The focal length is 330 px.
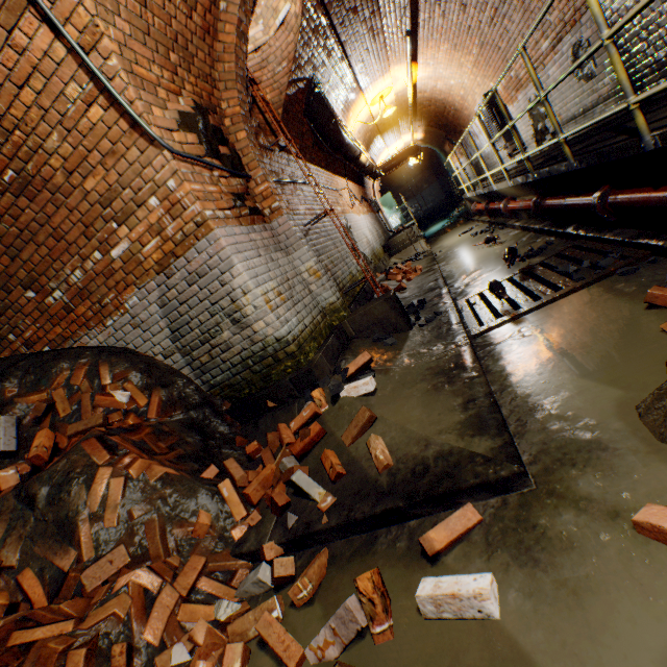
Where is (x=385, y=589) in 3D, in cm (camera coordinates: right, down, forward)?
(24, 119, 156)

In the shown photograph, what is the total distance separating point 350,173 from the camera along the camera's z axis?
468 inches

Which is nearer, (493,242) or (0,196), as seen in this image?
(0,196)

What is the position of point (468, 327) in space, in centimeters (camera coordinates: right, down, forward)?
(154, -7, 381)

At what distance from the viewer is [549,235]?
5102mm

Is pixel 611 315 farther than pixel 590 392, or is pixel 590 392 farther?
pixel 611 315

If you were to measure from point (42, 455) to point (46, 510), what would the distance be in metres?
0.77

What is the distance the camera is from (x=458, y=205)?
20.7 meters

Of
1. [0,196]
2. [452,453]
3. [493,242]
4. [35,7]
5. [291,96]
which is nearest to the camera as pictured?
[452,453]

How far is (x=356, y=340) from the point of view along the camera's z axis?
4.28m

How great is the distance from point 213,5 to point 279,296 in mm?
3139

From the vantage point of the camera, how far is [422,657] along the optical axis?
1.28 metres

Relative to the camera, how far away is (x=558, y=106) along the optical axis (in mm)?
6074

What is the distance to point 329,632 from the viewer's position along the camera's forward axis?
150cm

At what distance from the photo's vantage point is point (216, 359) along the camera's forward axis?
142 inches

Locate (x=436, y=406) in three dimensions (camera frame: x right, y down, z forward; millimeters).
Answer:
(760, 544, 2469)

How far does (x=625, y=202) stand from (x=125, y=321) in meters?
5.12

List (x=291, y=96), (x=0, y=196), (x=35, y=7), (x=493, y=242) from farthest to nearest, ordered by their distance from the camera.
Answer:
(x=493, y=242) → (x=291, y=96) → (x=0, y=196) → (x=35, y=7)

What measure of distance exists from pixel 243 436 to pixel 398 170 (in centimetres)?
2581

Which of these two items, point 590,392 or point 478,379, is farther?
point 478,379

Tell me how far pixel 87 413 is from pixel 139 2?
12.0 feet

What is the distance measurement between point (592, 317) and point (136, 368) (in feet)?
14.0

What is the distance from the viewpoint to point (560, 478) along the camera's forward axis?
160 cm
